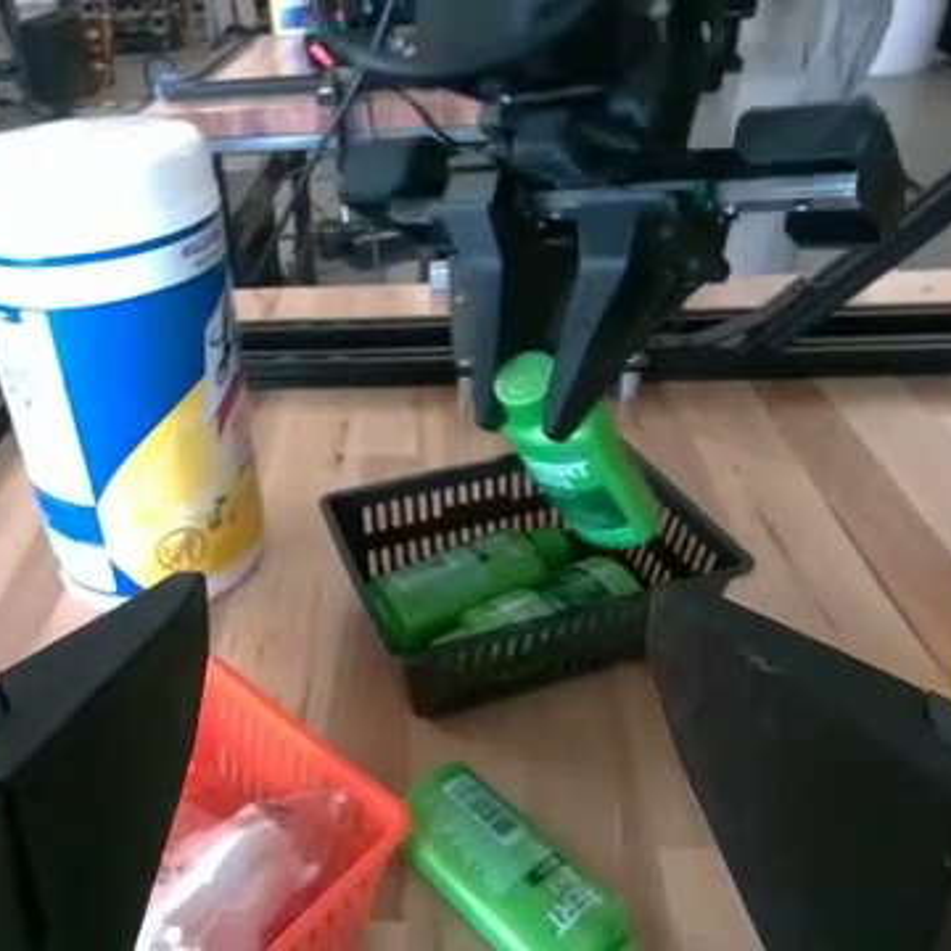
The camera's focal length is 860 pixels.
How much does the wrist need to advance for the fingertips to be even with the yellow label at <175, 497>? Approx. 265 mm.
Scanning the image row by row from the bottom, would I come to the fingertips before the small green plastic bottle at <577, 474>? Yes.
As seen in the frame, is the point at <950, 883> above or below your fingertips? The point at <950, 883> appears below the fingertips in the frame.
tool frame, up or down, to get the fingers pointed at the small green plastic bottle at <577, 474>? It's down.
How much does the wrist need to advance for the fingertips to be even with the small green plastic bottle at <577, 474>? Approx. 179 mm.
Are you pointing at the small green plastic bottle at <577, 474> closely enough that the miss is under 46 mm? No
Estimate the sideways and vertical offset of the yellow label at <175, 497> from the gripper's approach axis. You'd move 92 mm to the left and 83 mm down.
